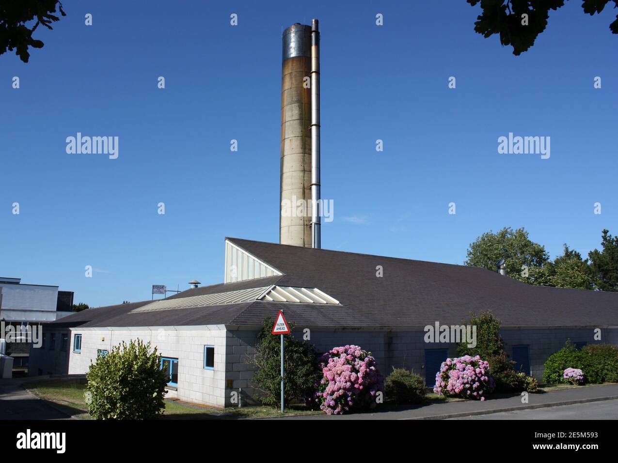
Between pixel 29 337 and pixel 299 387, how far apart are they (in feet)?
125

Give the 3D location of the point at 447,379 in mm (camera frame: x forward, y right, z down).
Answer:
(21911, 5902, 6325)

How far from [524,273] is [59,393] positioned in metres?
57.7

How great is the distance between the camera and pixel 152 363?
563 inches

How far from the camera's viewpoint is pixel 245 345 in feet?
59.2

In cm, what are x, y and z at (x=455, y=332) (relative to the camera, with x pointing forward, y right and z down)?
(2481, 708, 489)

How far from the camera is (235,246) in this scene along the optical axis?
3006 cm

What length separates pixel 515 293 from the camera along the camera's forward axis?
115 feet

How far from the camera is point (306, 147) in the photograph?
128 ft

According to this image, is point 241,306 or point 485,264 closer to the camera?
point 241,306

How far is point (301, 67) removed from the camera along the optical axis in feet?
132

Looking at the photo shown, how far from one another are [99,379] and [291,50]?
3334cm

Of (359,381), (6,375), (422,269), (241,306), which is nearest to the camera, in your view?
(359,381)

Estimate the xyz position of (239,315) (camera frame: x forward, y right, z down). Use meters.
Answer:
(18.45, -2.50, 3.03)

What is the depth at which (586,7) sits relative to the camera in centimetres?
550

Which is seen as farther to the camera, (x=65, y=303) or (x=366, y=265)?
(x=65, y=303)

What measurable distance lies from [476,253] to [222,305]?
55.9 meters

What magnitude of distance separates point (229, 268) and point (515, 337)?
54.0 feet

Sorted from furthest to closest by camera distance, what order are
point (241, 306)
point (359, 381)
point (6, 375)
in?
point (6, 375) → point (241, 306) → point (359, 381)

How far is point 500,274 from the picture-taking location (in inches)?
1670

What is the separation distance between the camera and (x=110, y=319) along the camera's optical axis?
3271 centimetres

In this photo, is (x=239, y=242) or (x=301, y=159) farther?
(x=301, y=159)

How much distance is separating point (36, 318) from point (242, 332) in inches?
1972
